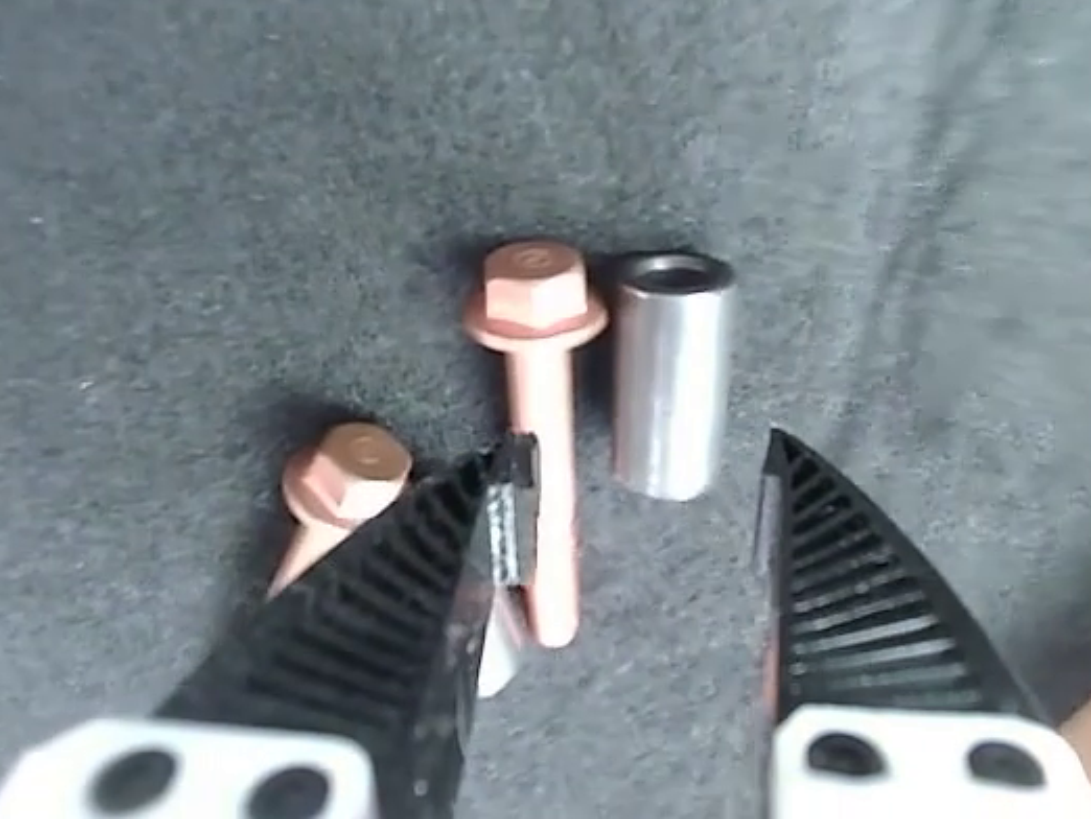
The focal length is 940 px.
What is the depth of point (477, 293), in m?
0.145
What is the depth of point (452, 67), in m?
0.135
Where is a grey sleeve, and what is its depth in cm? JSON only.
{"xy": [667, 368], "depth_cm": 13.8}
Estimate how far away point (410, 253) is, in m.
0.146
